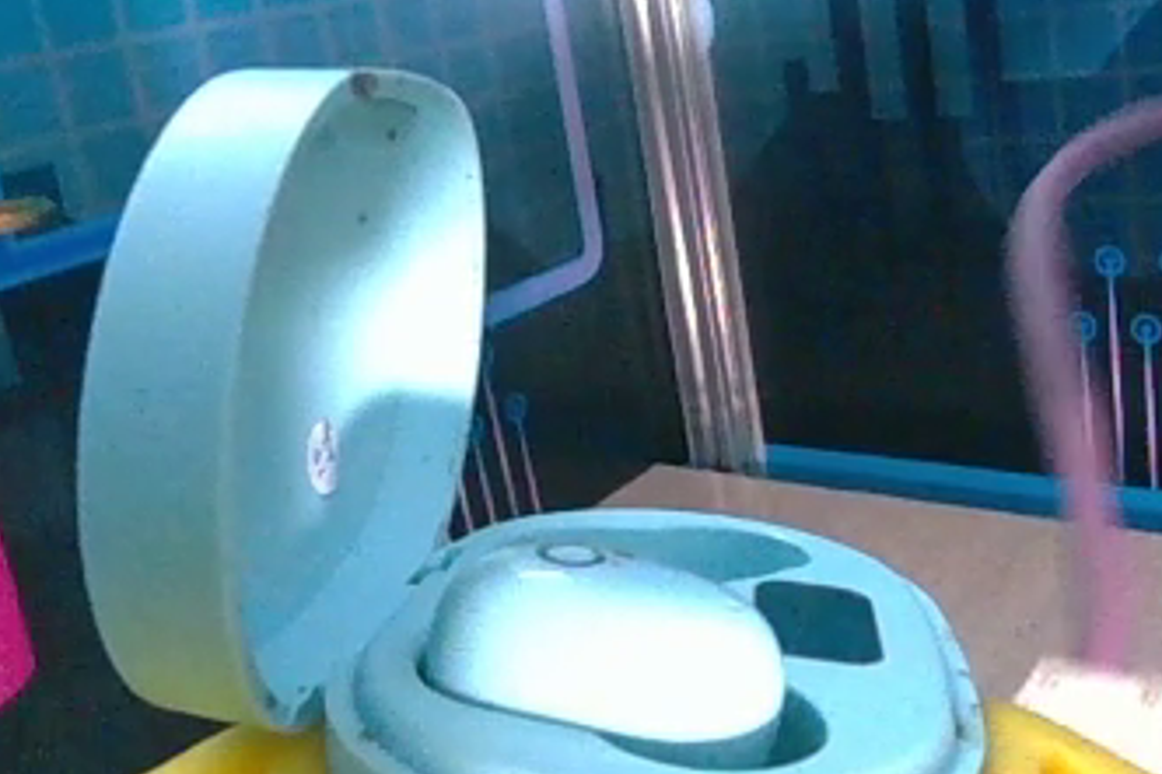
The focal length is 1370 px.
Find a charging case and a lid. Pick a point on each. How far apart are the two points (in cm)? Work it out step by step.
Charging case: pixel (659, 758), depth ~ 7.2 cm
Lid: pixel (288, 330), depth ~ 9.3 cm
Offset in the image plane ~ 3.3 cm
Depth offset = 9.3 - 7.2 = 2.1 cm
Straight-line distance = sqrt(offset in the image plane**2 + depth offset**2) = sqrt(3.3**2 + 2.1**2) = 3.9 cm
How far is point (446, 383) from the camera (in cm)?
11.4
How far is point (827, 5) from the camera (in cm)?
81.3
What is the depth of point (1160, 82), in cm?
71.0
